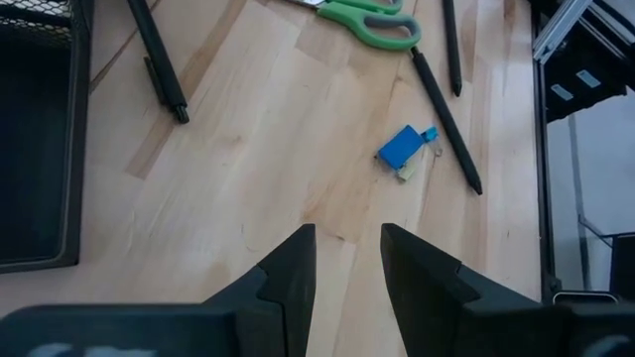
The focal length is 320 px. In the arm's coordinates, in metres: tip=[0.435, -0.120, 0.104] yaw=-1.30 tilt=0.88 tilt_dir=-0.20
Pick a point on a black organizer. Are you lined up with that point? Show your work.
Black organizer: pixel (45, 25)
Where the gripper would land, going straight down: (263, 270)
Offset right in the image ≈ -0.120 m
Offset up in the image ≈ 0.094 m
Image right, in the arm's axes = (cos(yaw), sin(yaw)) = (cos(-1.30), sin(-1.30)) = (0.267, -0.964)
Image up, in the arm's axes = (-sin(yaw), cos(yaw)) = (0.964, 0.267)
Move = offset right · image right + offset up · image up = -0.120 · (0.267, -0.964) + 0.094 · (0.964, 0.267) = (0.059, 0.141) m
Goal = tip + move = (0.435, -0.120) + (0.059, 0.141) = (0.494, 0.021) m
Length of the move = √(0.059² + 0.141²) = 0.153 m
Lined up (within 0.02 m)? 0.153 ≥ 0.02, so no
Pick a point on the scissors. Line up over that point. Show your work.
Scissors: pixel (364, 15)
Where the gripper would land, going straight down: (263, 270)
Offset right in the image ≈ 0.063 m
Offset up in the image ≈ 0.211 m
Image right, in the arm's axes = (cos(yaw), sin(yaw)) = (cos(-1.30), sin(-1.30)) = (0.267, -0.964)
Image up, in the arm's axes = (-sin(yaw), cos(yaw)) = (0.964, 0.267)
Move = offset right · image right + offset up · image up = 0.063 · (0.267, -0.964) + 0.211 · (0.964, 0.267) = (0.220, -0.004) m
Goal = tip + move = (0.435, -0.120) + (0.220, -0.004) = (0.655, -0.124) m
Length of the move = √(0.220² + (-0.004)²) = 0.220 m
Lined up already (within 0.02 m)? 0.220 ≥ 0.02, so no
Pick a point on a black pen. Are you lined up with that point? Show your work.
Black pen: pixel (427, 75)
Where the gripper would land, going straight down: (263, 270)
Offset right in the image ≈ 0.132 m
Offset up in the image ≈ 0.178 m
Image right, in the arm's axes = (cos(yaw), sin(yaw)) = (cos(-1.30), sin(-1.30)) = (0.267, -0.964)
Image up, in the arm's axes = (-sin(yaw), cos(yaw)) = (0.964, 0.267)
Move = offset right · image right + offset up · image up = 0.132 · (0.267, -0.964) + 0.178 · (0.964, 0.267) = (0.207, -0.080) m
Goal = tip + move = (0.435, -0.120) + (0.207, -0.080) = (0.642, -0.200) m
Length of the move = √(0.207² + (-0.080)²) = 0.222 m
Lined up (within 0.02 m)? 0.222 ≥ 0.02, so no
